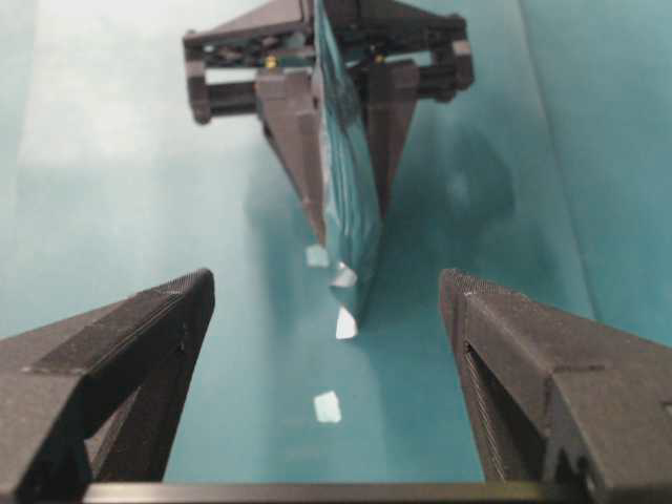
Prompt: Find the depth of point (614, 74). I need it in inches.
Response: ~16.5 inches

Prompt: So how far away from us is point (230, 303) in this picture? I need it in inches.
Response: ~14.8 inches

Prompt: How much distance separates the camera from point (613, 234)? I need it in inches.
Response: ~15.0 inches

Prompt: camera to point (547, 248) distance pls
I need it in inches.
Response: ~14.9 inches

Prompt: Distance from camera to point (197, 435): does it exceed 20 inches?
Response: nope

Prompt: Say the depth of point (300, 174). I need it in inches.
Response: ~13.4 inches

